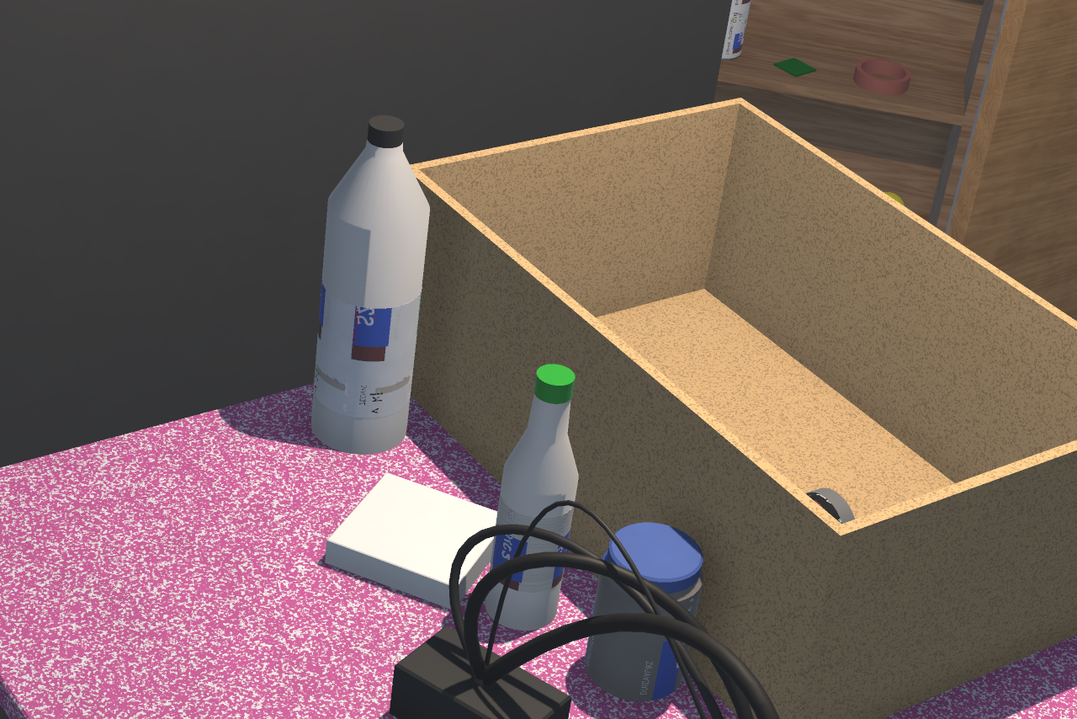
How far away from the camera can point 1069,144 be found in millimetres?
3109

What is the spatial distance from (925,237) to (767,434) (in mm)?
240

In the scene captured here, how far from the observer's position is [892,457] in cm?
196.5

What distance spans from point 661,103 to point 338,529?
0.93 m

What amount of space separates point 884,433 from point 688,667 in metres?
0.59

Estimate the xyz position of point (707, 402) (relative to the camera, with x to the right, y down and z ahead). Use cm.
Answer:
(16.3, 4.2, 200.5)

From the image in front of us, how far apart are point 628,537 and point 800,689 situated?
0.17m

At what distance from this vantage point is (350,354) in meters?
1.81

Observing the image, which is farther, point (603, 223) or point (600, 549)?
point (603, 223)

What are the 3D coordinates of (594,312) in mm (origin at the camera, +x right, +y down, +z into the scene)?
(57, -48, 2110)

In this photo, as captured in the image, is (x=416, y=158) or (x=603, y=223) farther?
(x=416, y=158)

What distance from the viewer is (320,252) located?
90.06 inches

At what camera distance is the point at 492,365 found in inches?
71.77

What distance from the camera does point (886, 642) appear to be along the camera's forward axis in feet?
5.23

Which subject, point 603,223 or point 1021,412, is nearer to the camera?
point 1021,412

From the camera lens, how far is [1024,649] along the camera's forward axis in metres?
1.73

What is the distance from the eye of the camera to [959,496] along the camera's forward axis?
5.074 feet
